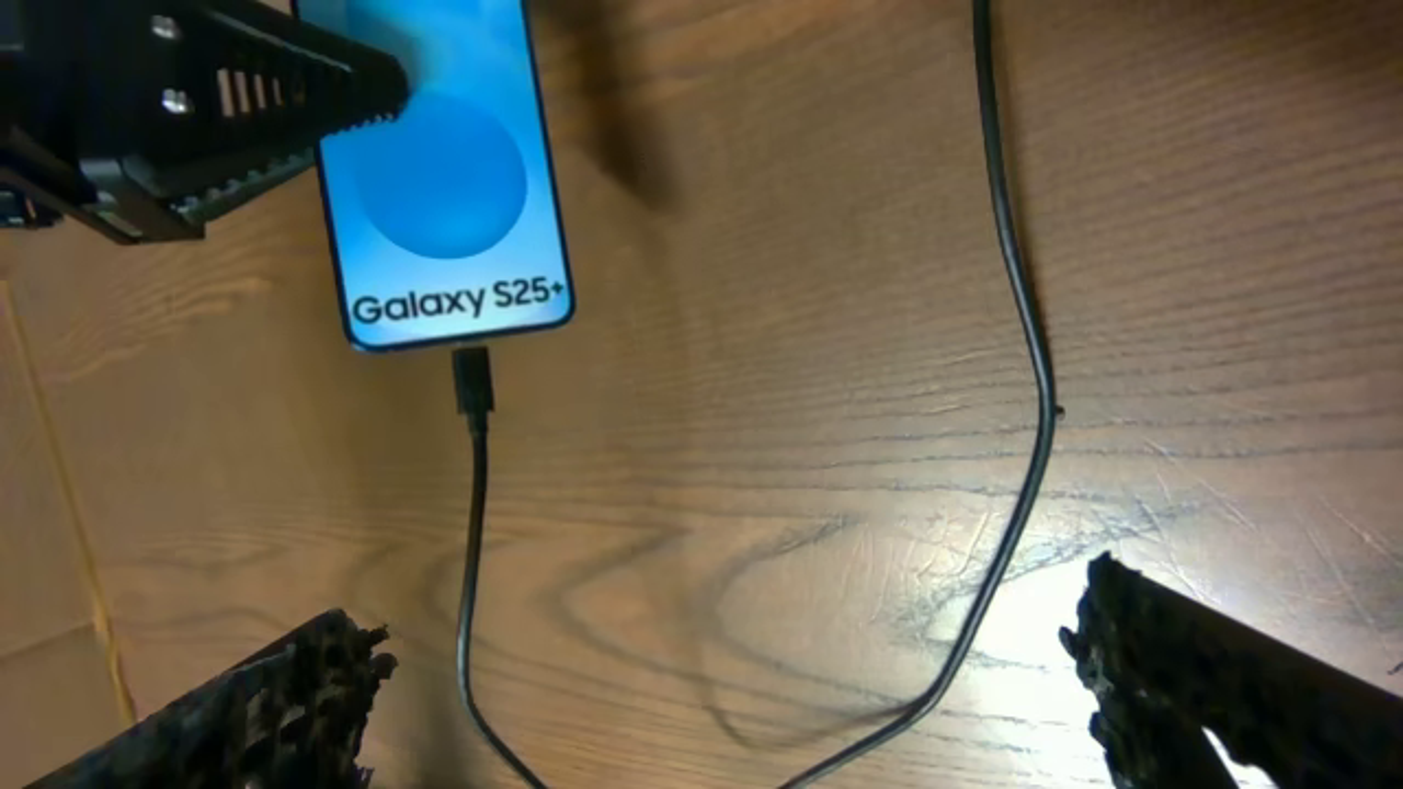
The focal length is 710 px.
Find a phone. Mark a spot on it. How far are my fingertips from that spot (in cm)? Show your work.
Where the fingertips would meet: pixel (693, 652), depth ~ 9.5 cm
Phone: pixel (446, 233), depth ~ 23.1 cm
Forward = object depth - fingertip depth = 23.1 - 9.5 = 13.6 cm
Right of the fingertips ~ -8.1 cm
Down from the fingertips ~ -8.6 cm
Straight-line distance = sqrt(forward**2 + right**2 + down**2) = sqrt(13.6**2 + (-8.1)**2 + (-8.6)**2) = 18.0 cm
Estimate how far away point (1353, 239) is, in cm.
18.3
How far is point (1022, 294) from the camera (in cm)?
22.6
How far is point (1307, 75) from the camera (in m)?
0.18
